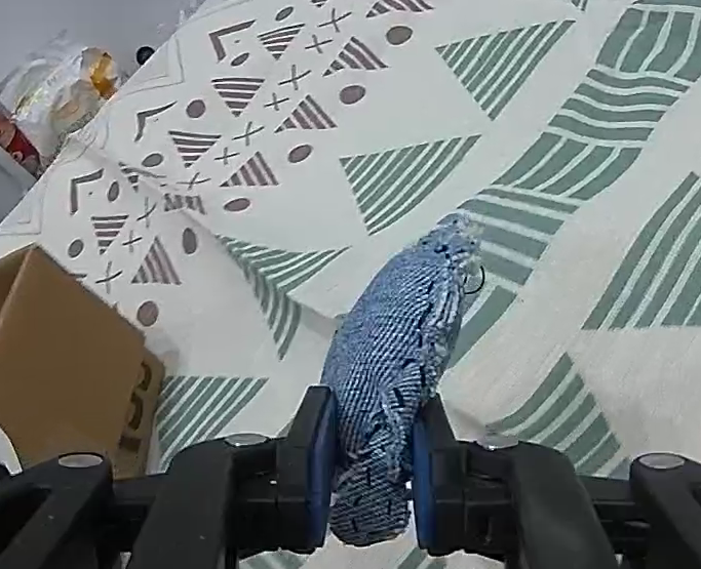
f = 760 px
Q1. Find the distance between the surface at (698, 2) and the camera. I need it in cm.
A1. Somewhere near 30.9 centimeters.

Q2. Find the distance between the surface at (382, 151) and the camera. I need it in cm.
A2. Somewhere near 37.9 centimeters.

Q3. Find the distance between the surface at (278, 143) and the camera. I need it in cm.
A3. Somewhere near 43.7 centimeters.

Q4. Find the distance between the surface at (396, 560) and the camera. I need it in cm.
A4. Somewhere near 24.1 centimeters.

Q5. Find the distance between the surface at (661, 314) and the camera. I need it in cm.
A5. Somewhere near 23.5 centimeters.

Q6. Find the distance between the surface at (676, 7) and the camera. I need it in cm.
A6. Somewhere near 31.5 centimeters.

